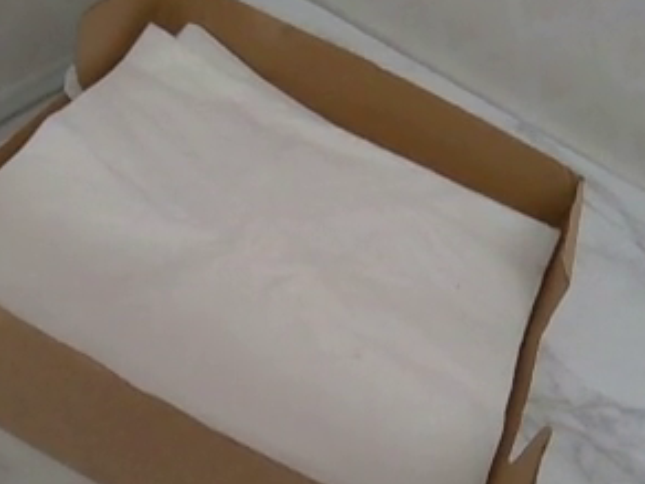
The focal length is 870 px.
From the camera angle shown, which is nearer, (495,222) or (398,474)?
(398,474)

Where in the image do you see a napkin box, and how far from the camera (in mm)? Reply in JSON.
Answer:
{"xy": [157, 456], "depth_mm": 234}

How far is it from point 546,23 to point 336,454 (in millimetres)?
352

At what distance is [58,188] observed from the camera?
29.9 centimetres

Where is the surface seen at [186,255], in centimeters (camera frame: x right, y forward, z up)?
(-4.7, 29.8, -0.5)

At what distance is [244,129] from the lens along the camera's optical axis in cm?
35.8

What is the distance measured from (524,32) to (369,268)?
0.875ft

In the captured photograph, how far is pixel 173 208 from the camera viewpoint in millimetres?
312

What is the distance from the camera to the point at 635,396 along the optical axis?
1.248 feet

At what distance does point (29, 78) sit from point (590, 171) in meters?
0.311

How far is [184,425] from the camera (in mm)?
221

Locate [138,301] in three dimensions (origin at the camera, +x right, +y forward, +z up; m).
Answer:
(-0.060, 0.275, -0.019)

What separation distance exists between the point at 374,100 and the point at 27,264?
0.589ft

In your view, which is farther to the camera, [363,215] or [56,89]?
[56,89]

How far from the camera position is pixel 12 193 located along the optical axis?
290 mm

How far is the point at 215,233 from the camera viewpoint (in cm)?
31.2

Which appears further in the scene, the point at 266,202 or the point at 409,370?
the point at 266,202

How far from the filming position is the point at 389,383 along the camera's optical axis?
0.943 feet
